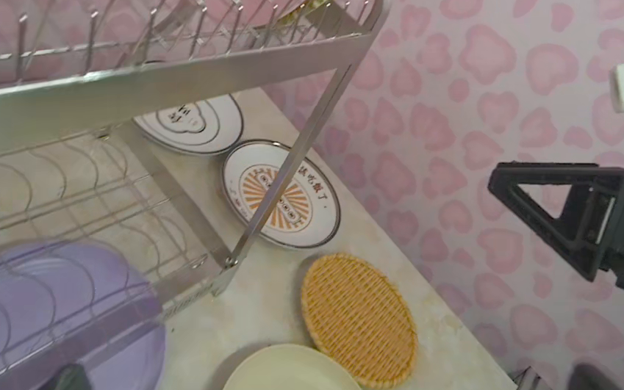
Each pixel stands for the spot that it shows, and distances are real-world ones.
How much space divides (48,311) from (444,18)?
0.649 meters

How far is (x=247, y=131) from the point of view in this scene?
33.16 inches

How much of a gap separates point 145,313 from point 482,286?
1.810 ft

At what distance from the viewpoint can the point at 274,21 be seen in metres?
0.337

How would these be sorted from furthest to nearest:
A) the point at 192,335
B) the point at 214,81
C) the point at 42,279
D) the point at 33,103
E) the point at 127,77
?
the point at 192,335 → the point at 42,279 → the point at 214,81 → the point at 127,77 → the point at 33,103

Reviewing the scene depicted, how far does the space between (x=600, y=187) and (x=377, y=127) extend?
1.993ft

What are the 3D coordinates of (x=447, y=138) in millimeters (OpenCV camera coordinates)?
(227, -91, 816)

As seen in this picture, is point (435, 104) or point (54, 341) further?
point (435, 104)

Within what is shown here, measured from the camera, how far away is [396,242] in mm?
925

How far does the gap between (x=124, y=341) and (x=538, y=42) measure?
0.641 m

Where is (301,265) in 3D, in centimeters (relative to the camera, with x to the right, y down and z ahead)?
(-1.4, 8.7, 71.5)

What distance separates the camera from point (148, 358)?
1.697ft

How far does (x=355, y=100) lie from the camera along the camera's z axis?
0.903 metres

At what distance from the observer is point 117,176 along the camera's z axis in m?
0.646

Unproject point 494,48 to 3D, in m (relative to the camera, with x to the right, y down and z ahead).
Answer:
(0.281, -0.213, 0.731)

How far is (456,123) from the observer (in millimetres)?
800

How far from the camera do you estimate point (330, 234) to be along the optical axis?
2.472ft

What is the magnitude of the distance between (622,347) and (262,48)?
71.0 centimetres

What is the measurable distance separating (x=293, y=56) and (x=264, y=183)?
0.459 meters

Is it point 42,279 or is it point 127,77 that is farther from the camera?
point 42,279

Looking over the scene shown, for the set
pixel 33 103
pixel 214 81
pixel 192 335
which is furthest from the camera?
pixel 192 335

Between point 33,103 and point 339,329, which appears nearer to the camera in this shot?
point 33,103

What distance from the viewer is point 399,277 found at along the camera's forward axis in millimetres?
803
